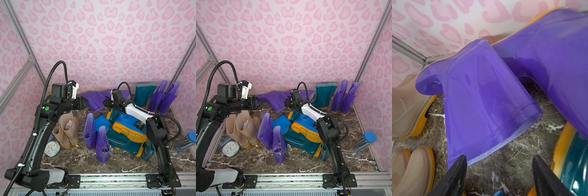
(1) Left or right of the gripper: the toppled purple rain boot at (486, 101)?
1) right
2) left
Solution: 2) left
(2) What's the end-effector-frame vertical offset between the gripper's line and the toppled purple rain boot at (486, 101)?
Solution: 9 millimetres up.
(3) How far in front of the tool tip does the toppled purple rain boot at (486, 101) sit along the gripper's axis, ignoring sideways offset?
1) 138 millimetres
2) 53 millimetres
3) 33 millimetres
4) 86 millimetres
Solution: 4) 86 millimetres
